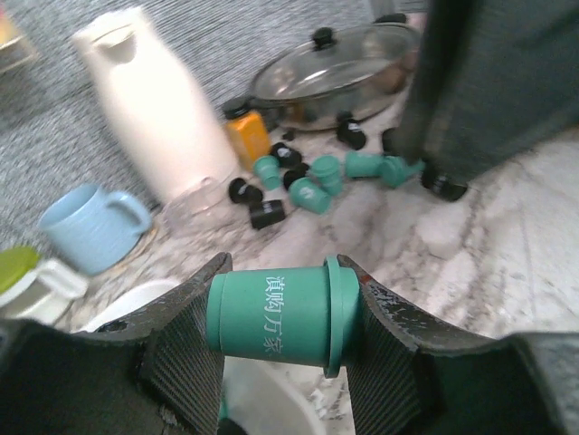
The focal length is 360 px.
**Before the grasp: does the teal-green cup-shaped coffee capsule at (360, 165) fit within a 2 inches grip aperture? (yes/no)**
Yes

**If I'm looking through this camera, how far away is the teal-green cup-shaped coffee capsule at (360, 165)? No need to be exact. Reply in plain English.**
The estimated depth of the teal-green cup-shaped coffee capsule at (360, 165) from the camera is 0.42 metres.

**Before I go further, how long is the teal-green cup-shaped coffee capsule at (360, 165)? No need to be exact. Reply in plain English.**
The longest side of the teal-green cup-shaped coffee capsule at (360, 165) is approximately 0.04 metres.

